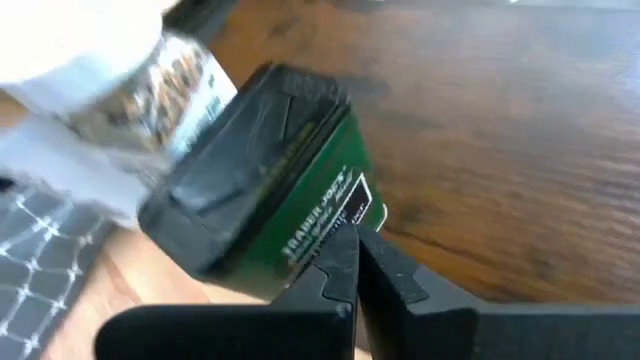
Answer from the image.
[request] Tell me if the surface at (87, 217) is nearer to the camera than 30 inches. Write 1 for yes and 0 for no.
[reply] 1
[request] Do you think the surface at (542, 250) or the surface at (367, 116) is closer to the camera?
[reply] The surface at (542, 250).
[request] Looking at this photo, is the surface at (222, 325) or the surface at (128, 32) farther from where the picture was taken?
[reply] The surface at (128, 32).
[request] quick q: the surface at (532, 246) under 2 inches from the cam? Write 1 for yes and 0 for no.
[reply] 0
[request] How far is the surface at (542, 250) away from the surface at (128, 32)? A rough figure will do.
[reply] Approx. 6 inches.
[request] Camera-to-surface at (587, 164) range? A rough figure will do.
[reply] Approx. 5 inches.
